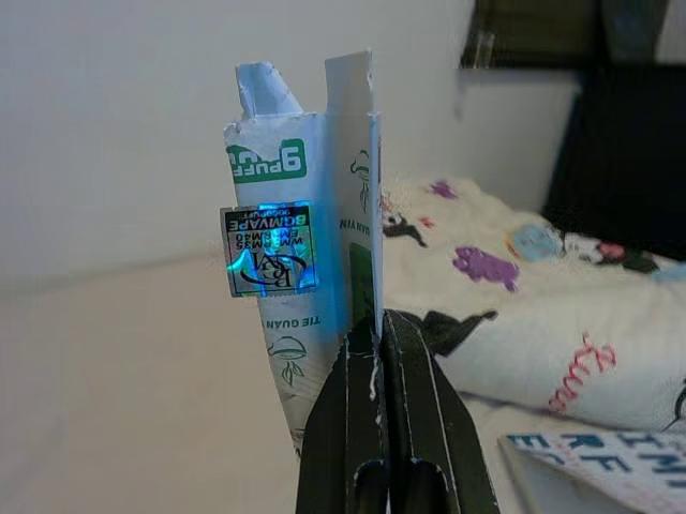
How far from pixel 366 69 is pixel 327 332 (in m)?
0.069

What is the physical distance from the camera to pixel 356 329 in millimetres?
99

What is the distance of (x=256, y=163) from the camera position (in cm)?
11.1

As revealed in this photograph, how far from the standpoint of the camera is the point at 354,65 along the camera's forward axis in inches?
3.82

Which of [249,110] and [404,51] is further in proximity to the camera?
[404,51]

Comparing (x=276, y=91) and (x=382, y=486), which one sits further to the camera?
(x=276, y=91)

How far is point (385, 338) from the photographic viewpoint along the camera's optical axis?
3.76 inches

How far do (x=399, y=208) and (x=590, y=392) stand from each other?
547 millimetres

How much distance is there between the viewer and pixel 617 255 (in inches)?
31.87

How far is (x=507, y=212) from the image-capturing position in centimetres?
97.8

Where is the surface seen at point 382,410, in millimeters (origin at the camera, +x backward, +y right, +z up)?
(-75, 6, -27)

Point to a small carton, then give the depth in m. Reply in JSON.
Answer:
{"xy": [312, 280], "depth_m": 0.117}

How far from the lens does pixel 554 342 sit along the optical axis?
0.496 metres

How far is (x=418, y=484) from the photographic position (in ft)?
0.221

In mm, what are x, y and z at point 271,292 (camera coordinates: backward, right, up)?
(-116, -20, -10)

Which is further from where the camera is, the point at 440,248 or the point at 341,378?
the point at 440,248

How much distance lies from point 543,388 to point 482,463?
18.90 inches
